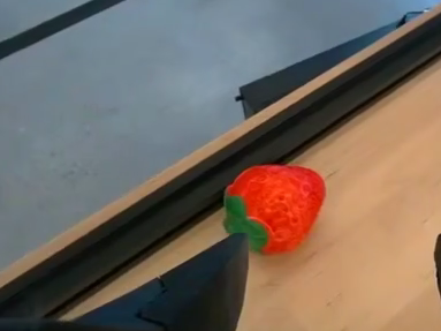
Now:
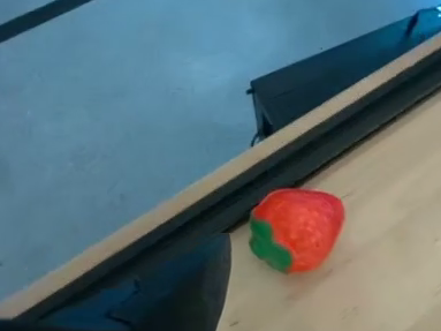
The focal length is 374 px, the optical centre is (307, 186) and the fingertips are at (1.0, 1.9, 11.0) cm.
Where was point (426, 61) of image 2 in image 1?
[402, 41]
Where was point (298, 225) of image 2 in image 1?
[273, 199]
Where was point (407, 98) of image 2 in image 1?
[385, 76]
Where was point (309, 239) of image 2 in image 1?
[285, 214]
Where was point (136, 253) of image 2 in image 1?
[106, 234]
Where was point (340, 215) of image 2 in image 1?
[320, 190]
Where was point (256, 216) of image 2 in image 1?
[230, 192]
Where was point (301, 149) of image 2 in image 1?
[279, 125]
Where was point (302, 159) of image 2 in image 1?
[281, 136]
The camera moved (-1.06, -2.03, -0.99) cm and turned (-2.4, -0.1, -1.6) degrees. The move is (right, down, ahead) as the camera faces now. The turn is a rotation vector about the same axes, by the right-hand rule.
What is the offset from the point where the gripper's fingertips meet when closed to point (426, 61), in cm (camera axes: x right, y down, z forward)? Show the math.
In image 1: (402, 41)
Lens distortion: small
Corrected for the turn = (402, 41) rotated by (2.4, 0.1, 1.6) degrees = (409, 25)
Disparity in y = 25 - 61 = -36 px
Pixels from centre = 25 - 186 = -161 px
Depth = (focal length * move down - pixels from centre * move ahead) / disparity = (374 * (-2.03) - (-161) * (-0.99)) / (-36) = (-759.22 - 159.39) / (-36) = -918.61 / (-36) = 25.5 cm
Right of the camera = (x - centre x) * depth / focal length = (426 - 307) * 25.5 / 374 = 8.1 cm
Down from the camera = (y - centre y) * depth / focal length = (61 - 186) * 25.5 / 374 = -8.5 cm
Offset = (right, down, depth) - fingertips = (8.1, -8.5, 25.5) - (1.0, 1.9, 11.0) = (7.1, -10.4, 14.5) cm
Is that point where the fingertips would close? no
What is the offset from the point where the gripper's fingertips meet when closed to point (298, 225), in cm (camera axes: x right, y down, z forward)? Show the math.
In image 1: (273, 199)
Lens distortion: small
Corrected for the turn = (273, 199) rotated by (2.4, 0.1, 1.6) degrees = (274, 182)
Disparity in y = 182 - 225 = -43 px
Pixels from centre = 182 - 186 = -4 px
Depth = (focal length * move down - pixels from centre * move ahead) / disparity = (374 * (-2.03) - (-4) * (-0.99)) / (-43) = (-759.22 - 3.96) / (-43) = -763.18 / (-43) = 17.7 cm
Right of the camera = (x - centre x) * depth / focal length = (298 - 307) * 17.7 / 374 = -0.4 cm
Down from the camera = (y - centre y) * depth / focal length = (225 - 186) * 17.7 / 374 = 1.8 cm
Offset = (right, down, depth) - fingertips = (-0.4, 1.8, 17.7) - (1.0, 1.9, 11.0) = (-1.4, -0.1, 6.7) cm
Is that point where the fingertips would close? no
